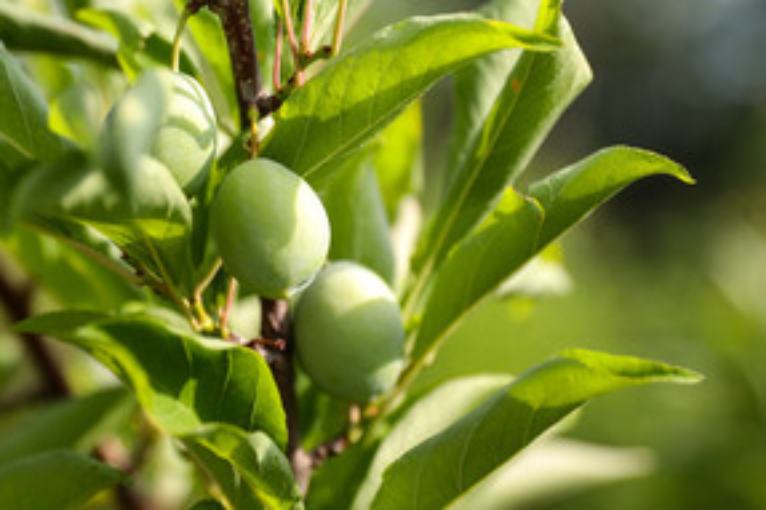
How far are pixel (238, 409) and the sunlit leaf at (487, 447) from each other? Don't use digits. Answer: four centimetres
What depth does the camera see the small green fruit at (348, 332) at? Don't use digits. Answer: twenty-six centimetres
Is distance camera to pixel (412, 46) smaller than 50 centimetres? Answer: yes
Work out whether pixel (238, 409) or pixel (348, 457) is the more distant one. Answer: pixel (348, 457)
